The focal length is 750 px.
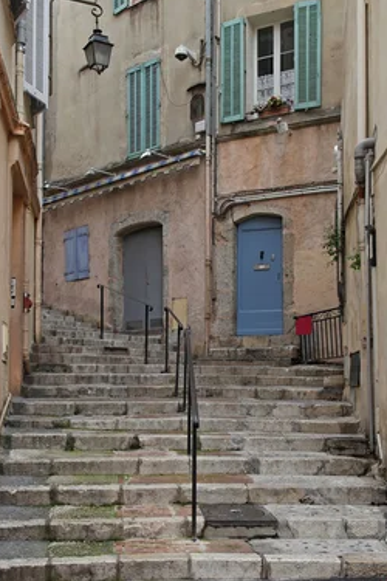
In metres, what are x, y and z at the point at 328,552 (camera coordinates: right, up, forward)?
(0.89, -1.73, 4.85)

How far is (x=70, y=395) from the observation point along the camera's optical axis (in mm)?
8137

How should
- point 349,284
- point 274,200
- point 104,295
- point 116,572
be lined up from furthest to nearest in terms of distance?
point 104,295, point 274,200, point 349,284, point 116,572

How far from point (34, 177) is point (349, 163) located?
431 centimetres

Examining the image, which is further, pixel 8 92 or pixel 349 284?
pixel 349 284

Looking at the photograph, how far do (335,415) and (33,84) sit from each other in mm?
5115

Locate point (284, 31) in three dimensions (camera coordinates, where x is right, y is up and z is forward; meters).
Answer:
(1.56, 4.44, 12.96)

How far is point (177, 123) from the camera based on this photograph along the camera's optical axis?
45.0 feet

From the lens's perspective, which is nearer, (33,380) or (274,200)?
(33,380)

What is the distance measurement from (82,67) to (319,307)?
25.2ft

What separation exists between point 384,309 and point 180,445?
2200mm

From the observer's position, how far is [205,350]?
1260cm

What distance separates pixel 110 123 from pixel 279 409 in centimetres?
910

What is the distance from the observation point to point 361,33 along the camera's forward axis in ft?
24.3

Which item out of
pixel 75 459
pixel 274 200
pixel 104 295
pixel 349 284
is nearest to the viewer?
pixel 75 459

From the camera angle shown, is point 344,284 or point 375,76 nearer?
point 375,76

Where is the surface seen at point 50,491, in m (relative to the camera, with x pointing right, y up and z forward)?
(-1.07, -1.51, 5.55)

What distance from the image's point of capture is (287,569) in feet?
15.3

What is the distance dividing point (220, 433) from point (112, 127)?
9421 millimetres

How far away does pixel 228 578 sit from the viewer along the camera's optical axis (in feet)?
15.1

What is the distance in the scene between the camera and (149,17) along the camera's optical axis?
1444 centimetres

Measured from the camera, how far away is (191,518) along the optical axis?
17.1 feet

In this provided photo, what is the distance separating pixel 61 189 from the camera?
626 inches
